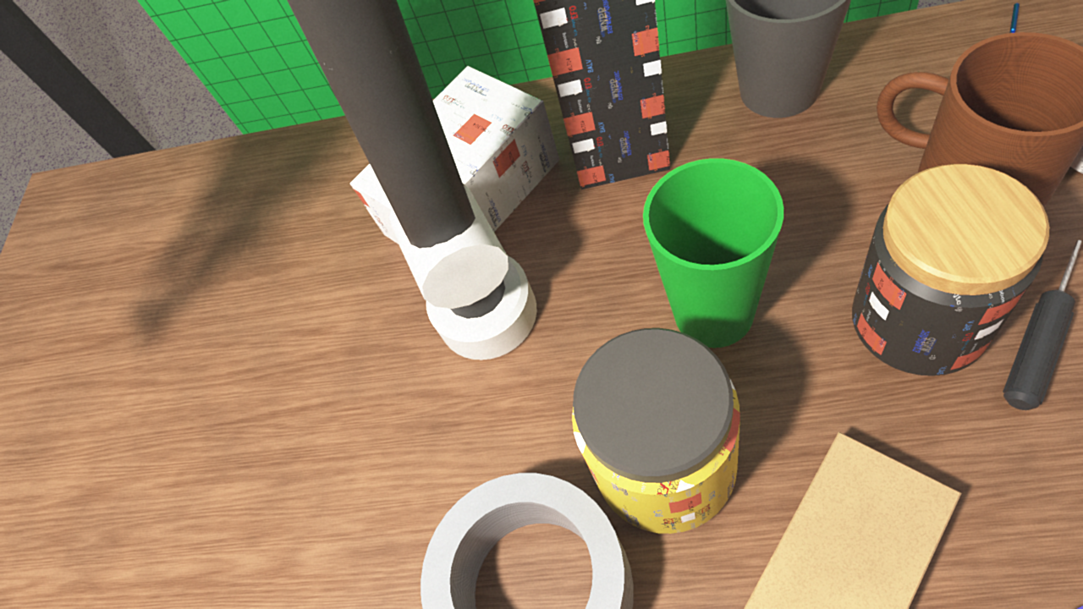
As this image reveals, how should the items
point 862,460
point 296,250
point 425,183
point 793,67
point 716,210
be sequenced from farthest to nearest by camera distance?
point 296,250
point 793,67
point 716,210
point 862,460
point 425,183

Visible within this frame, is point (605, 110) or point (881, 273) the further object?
point (605, 110)

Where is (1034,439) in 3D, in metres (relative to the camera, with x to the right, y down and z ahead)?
(0.272, 0.075, 0.417)

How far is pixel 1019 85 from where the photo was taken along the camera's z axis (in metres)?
0.475

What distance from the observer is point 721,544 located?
1.388ft

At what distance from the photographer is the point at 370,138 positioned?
349mm

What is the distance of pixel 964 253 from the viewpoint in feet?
1.192

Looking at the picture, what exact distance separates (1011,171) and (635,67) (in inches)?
8.96

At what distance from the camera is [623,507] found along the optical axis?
1.322 ft

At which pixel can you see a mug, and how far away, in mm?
(1006, 97), 486 mm

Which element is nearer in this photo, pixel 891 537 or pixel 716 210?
pixel 891 537

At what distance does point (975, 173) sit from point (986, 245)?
0.044 metres

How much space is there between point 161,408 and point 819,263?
1.554 feet

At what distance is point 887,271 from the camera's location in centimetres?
38.8

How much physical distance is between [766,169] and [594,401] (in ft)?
0.870

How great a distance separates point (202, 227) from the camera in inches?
24.80

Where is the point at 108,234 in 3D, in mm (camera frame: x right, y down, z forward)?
(-373, -60, 649)

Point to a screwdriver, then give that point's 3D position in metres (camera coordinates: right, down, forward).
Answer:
(1041, 345), at (0.281, 0.023, 0.423)

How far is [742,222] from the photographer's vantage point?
17.49 inches
